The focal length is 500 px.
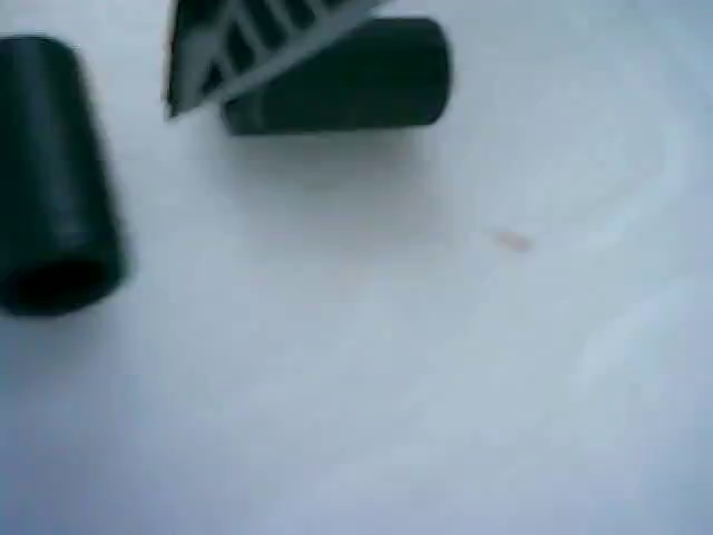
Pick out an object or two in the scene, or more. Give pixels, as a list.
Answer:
- black sleeve (347, 73)

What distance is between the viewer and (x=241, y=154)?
0.584 feet
